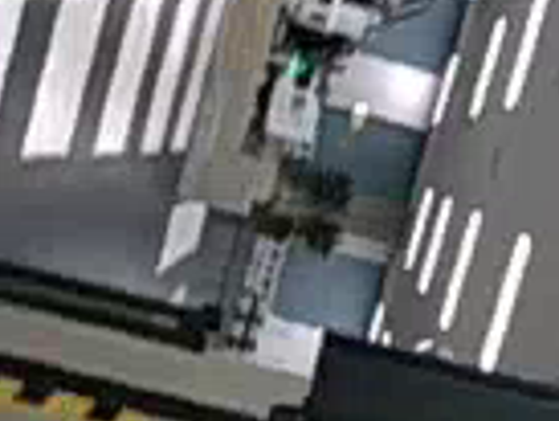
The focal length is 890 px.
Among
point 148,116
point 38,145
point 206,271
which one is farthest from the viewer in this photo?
point 206,271

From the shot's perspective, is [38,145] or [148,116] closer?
[38,145]

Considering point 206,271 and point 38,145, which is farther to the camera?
point 206,271

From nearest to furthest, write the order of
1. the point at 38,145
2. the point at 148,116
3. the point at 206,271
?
the point at 38,145 < the point at 148,116 < the point at 206,271

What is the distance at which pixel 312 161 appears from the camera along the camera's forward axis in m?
9.85

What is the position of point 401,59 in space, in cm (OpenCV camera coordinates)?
(139.2, -169.3, 985.2)

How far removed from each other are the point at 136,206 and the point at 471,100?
4.92 m

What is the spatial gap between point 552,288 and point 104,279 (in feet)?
8.61

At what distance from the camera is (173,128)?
5.63 m

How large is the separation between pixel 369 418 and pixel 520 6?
7296 millimetres

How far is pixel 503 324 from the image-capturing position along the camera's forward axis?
6052 mm

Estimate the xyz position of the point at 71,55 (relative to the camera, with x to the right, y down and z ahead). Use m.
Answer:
(-0.757, -0.576, 3.437)

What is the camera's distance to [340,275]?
32.922 feet

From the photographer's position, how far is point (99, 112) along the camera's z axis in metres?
3.98

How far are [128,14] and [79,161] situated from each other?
70.0cm

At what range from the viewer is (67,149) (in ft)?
11.93

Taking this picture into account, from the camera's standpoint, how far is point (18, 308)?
2.46 meters

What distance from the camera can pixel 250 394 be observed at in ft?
8.30

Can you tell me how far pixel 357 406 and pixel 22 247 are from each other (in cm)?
209.0

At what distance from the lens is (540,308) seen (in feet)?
17.73

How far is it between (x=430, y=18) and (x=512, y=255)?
423.4 centimetres

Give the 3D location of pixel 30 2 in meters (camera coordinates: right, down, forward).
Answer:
(-0.763, -0.651, 2.909)
